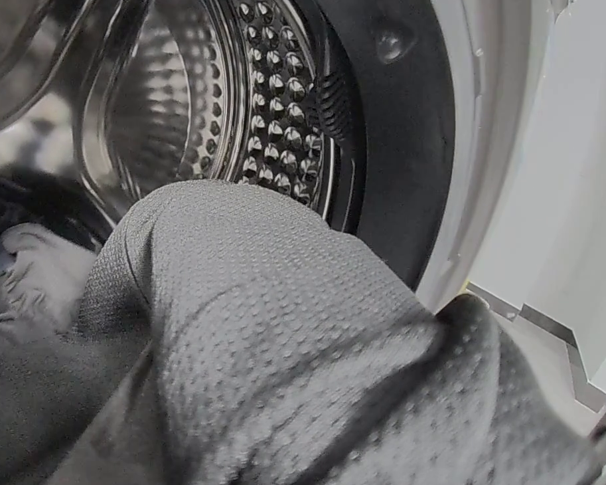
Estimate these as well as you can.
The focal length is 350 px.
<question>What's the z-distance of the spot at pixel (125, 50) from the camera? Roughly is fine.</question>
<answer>roughly 25 cm</answer>
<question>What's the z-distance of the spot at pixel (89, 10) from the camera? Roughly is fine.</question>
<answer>roughly 21 cm</answer>
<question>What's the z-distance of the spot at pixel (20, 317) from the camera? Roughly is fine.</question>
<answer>roughly 17 cm</answer>
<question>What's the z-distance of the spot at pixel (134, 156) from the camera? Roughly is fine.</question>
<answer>roughly 31 cm</answer>
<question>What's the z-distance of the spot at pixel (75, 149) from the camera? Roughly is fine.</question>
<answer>roughly 26 cm</answer>
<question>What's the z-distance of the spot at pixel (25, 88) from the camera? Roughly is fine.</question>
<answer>roughly 20 cm</answer>
